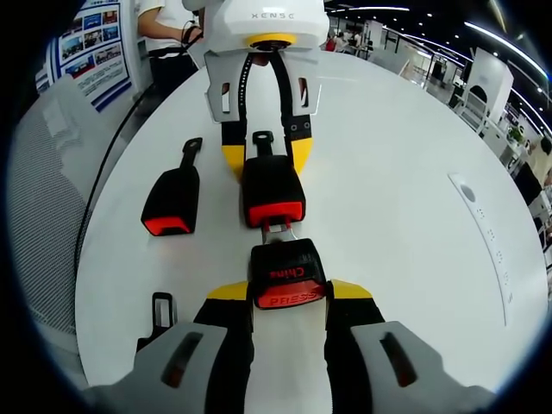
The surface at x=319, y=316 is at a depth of 0.12 meters.
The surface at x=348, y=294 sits 0.09 meters from the camera.
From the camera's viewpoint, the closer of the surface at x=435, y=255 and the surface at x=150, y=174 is the surface at x=435, y=255.
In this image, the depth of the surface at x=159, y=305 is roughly 0.11 meters.
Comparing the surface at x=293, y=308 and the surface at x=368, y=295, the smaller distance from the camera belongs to the surface at x=368, y=295.
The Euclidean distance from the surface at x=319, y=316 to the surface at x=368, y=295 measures 0.05 meters.
